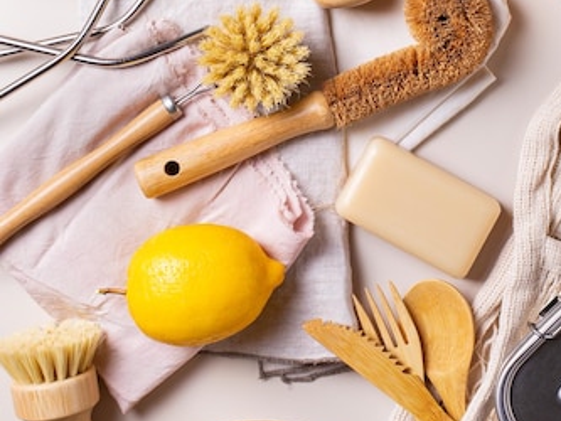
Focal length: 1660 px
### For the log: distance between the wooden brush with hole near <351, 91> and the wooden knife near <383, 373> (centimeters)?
about 15.7 centimetres

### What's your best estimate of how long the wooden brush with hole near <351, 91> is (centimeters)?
about 21.6 centimetres

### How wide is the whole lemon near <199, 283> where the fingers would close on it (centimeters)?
about 6.4 centimetres

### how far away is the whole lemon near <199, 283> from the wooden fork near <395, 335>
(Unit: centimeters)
about 12.9 centimetres

